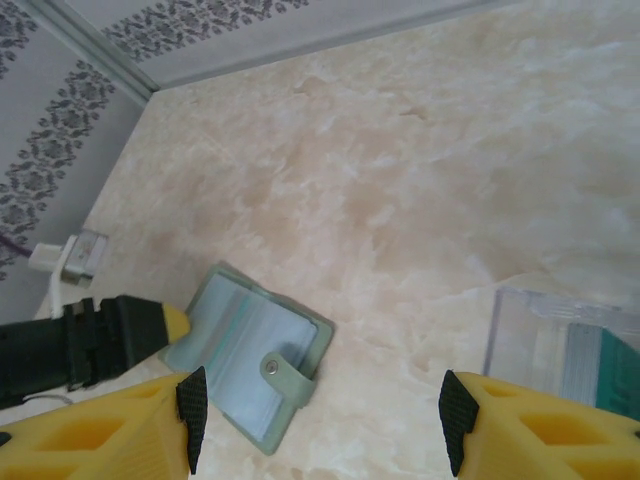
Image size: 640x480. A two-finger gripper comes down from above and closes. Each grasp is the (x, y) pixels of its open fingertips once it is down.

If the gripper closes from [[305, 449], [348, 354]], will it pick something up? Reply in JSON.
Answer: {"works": false, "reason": "misses"}

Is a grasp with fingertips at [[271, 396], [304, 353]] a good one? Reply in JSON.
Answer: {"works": true}

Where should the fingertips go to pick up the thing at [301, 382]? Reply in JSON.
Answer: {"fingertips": [[279, 419], [297, 344]]}

